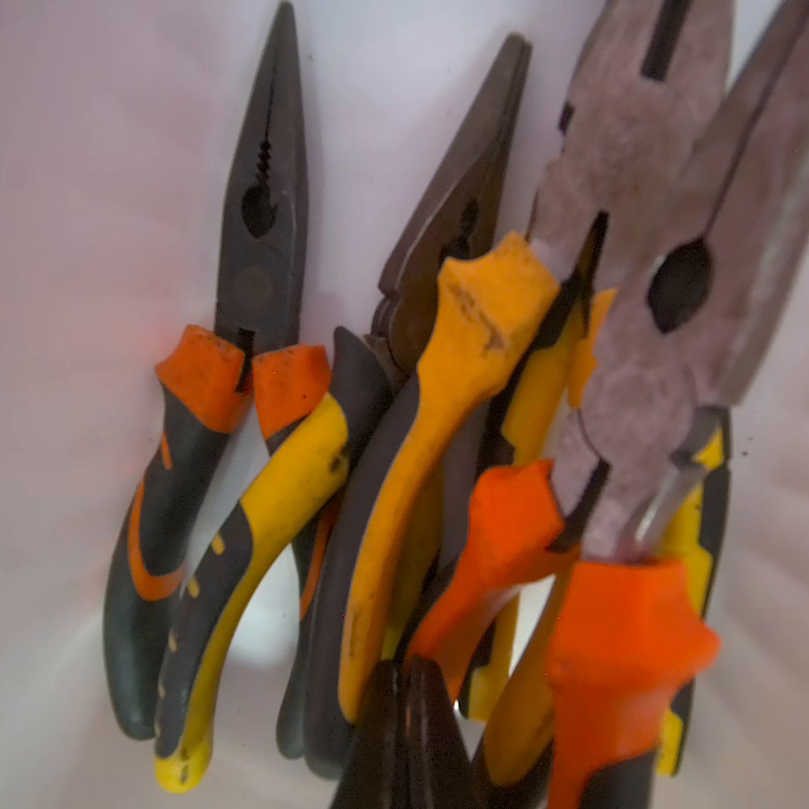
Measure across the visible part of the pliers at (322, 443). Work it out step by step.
Physical size ≈ 15.7 cm
Edge pixels: (155, 752), (526, 68)
Size in the image = √((526 - 155)² + (752 - 68)²) = 778 px
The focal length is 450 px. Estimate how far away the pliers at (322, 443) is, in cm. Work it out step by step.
Distance from the camera = focal length · physical size / size in the image = 450 · 15.7 / 778 = 9.1 cm
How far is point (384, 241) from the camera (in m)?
0.11
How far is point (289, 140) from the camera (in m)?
0.10
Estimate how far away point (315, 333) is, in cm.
11.2
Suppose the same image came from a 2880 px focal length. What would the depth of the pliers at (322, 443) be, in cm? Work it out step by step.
Distance from the camera = focal length · physical size / size in the image = 2880 · 15.7 / 778 = 58.1 cm
